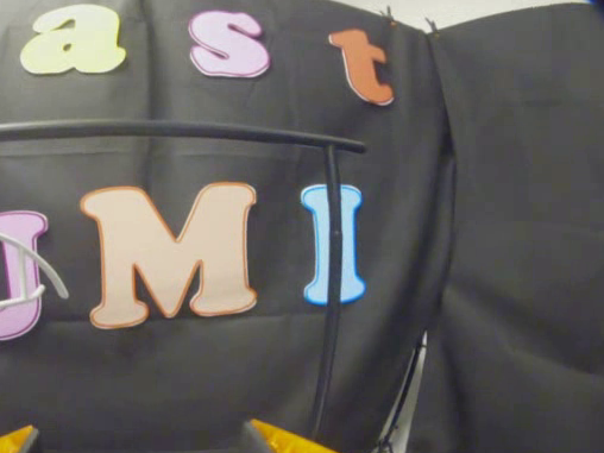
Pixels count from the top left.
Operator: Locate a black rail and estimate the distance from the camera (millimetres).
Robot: (111, 129), 298 millimeters
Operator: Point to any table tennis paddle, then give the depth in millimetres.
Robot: No table tennis paddle in view, so I can't say.
